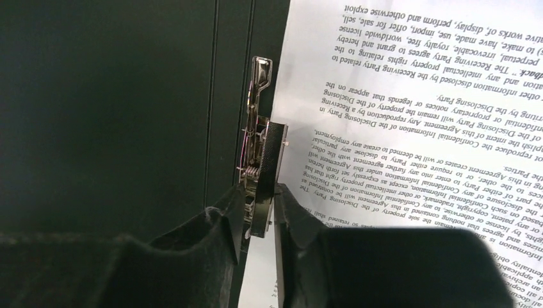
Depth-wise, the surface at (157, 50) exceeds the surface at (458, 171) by 22 millimetres.
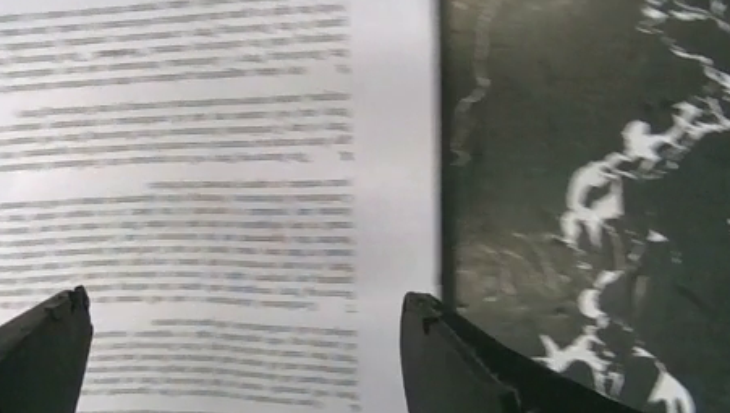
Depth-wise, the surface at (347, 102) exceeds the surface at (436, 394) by 102 millimetres.
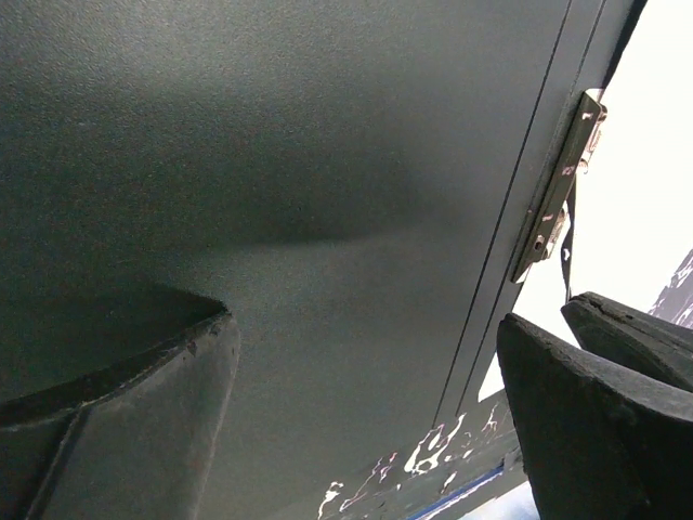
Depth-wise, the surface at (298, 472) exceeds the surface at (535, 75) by 62 millimetres.
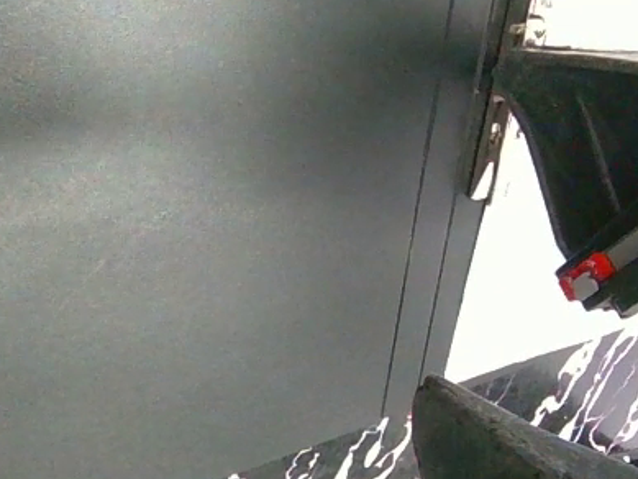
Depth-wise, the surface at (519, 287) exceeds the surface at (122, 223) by 134 millimetres.
